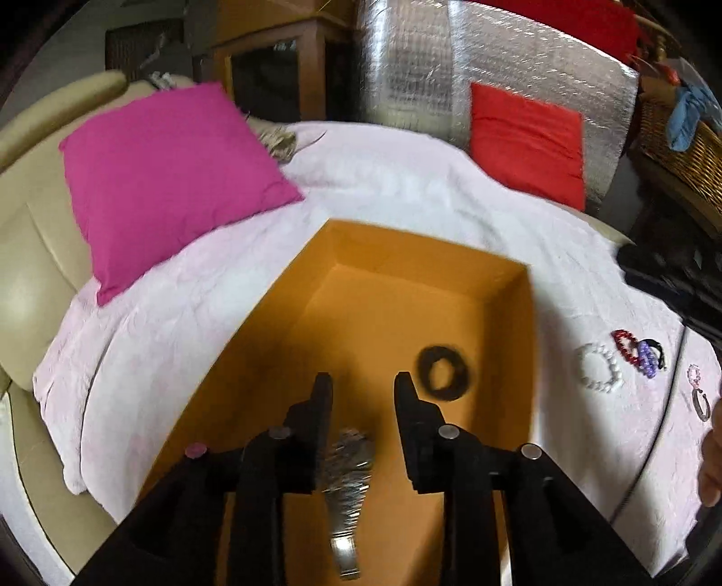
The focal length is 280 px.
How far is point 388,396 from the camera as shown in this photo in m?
0.200

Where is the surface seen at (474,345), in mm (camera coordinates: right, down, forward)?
(102, 31, 230)

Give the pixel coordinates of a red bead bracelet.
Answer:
(625,345)

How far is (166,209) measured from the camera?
1.000 feet

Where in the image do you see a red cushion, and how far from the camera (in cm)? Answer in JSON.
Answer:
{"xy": [528, 144], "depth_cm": 59.3}

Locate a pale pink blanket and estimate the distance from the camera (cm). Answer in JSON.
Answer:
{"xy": [384, 189], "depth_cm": 49.0}

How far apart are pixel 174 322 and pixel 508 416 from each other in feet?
1.072

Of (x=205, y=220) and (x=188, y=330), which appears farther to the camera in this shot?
(x=205, y=220)

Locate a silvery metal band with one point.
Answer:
(348,487)

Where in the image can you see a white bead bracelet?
(598,368)

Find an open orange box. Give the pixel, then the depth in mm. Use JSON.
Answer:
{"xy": [451, 289], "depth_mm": 269}

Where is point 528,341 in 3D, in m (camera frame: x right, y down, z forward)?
(0.122, 0.023, 0.175)

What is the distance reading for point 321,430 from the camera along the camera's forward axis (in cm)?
8.2

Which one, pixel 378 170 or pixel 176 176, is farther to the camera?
pixel 378 170

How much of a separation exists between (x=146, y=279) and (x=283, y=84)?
75.1cm

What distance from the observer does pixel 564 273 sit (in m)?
0.312

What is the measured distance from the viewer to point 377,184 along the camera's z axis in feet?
1.617

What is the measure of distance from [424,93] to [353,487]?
3.453 feet

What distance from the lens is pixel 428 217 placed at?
0.405 metres

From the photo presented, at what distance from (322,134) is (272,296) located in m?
0.496

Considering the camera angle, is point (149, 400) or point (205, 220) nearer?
point (149, 400)

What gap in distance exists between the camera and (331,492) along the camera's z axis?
14.6cm

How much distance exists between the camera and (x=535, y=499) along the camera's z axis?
45mm
